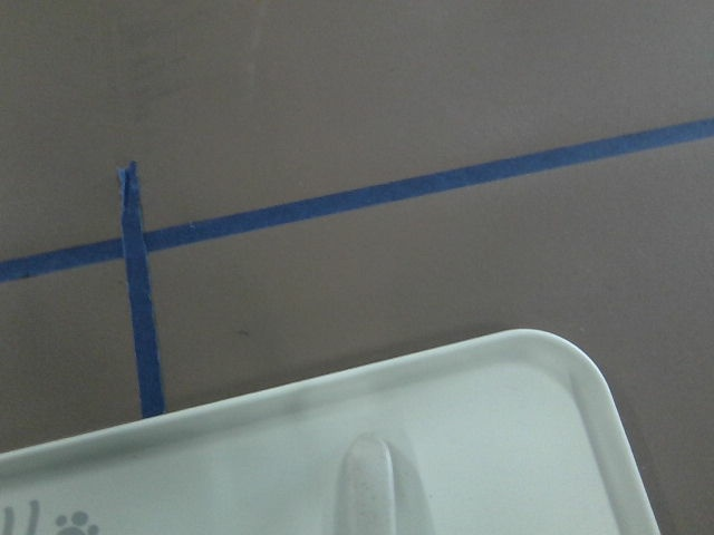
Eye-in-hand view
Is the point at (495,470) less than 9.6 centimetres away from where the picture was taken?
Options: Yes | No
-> No
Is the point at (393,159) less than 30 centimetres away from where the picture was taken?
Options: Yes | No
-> Yes
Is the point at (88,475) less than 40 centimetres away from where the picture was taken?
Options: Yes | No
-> Yes
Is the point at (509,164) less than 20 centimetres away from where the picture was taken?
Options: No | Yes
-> No
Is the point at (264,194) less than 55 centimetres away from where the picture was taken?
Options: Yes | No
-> Yes
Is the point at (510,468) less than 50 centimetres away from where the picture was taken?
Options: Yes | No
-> Yes
